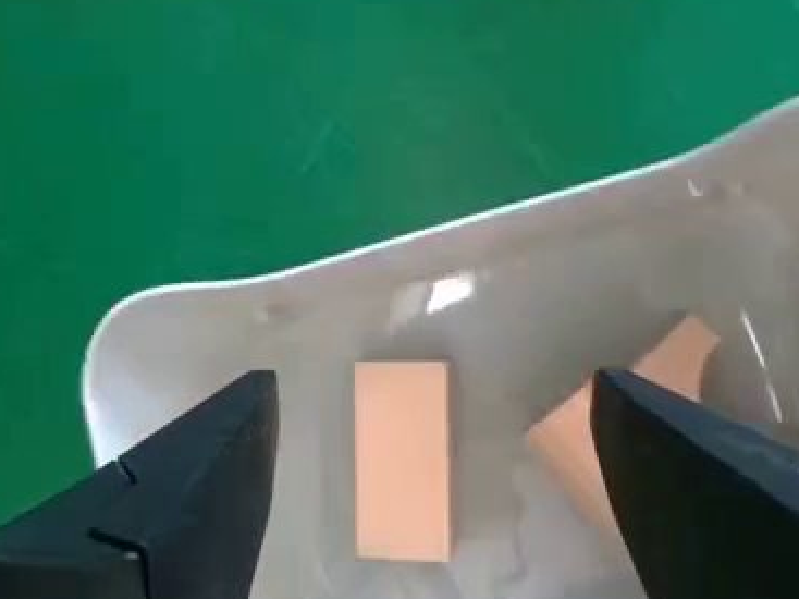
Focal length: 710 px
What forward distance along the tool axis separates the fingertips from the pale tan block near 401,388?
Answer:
Close to 9.7 centimeters.
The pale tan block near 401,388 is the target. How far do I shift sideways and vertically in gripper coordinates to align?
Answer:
In the tool frame, pointing the fingers straight at the pale tan block near 401,388 calls for a shift of 0.6 centimeters left and 4.9 centimeters down.
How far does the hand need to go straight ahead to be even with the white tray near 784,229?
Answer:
Roughly 10.1 centimeters ahead of the tips.
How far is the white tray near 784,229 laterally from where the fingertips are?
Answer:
10.4 centimeters right to line up with the white tray near 784,229.
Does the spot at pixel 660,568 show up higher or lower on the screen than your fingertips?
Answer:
The spot at pixel 660,568 is lower in the picture.
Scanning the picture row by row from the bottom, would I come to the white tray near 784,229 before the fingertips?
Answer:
No.
